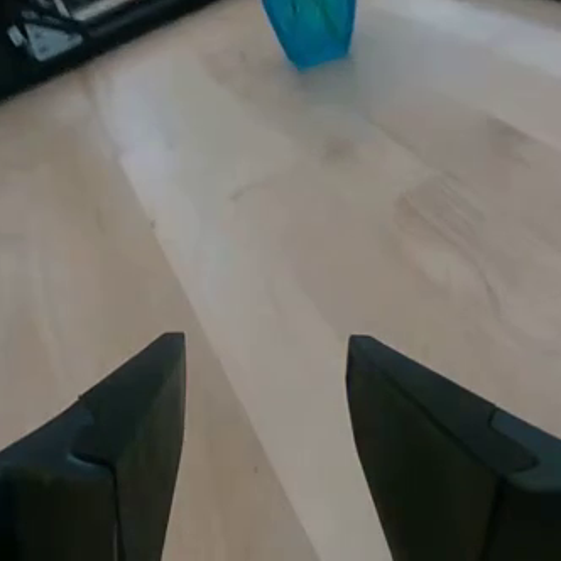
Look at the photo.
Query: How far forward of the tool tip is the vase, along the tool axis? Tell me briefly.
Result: Around 29.5 cm to go.
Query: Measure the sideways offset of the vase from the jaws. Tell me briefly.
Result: Approximately 4.6 cm to the right.
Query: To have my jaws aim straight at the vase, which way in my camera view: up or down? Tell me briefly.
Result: Needs to go up.
